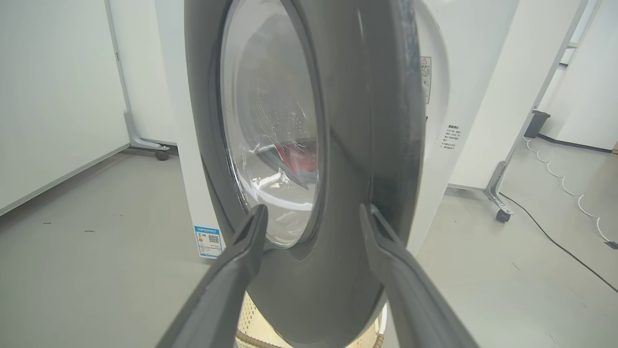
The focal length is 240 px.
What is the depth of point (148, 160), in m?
1.059
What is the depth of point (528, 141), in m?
2.087
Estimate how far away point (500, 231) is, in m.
0.899
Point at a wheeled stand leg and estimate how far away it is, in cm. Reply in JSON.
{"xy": [503, 215], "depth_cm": 95.0}
